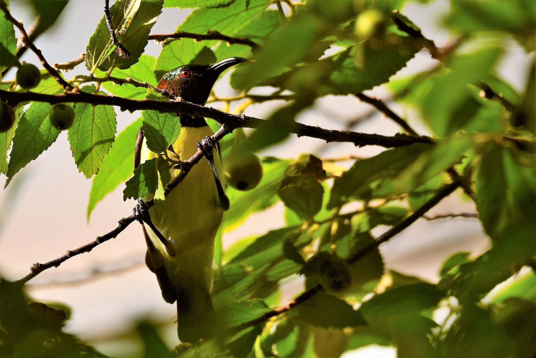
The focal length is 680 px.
[request] depth of the green leaf at (x=115, y=165)
Give it in inches. Return JSON.
[reply] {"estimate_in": 9.1}
[request] depth of point (x=291, y=197)
Give it in inches. Return JSON.
[reply] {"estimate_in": 7.9}
[request] depth of the small green fruit at (x=242, y=170)
Give it in inches. Return JSON.
[reply] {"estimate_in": 8.0}
[request] depth of the sunbird at (x=188, y=209)
Give it in inches. Return JSON.
[reply] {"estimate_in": 9.8}
[request] depth of point (x=184, y=301)
Give it in inches. Return JSON.
[reply] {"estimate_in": 10.6}
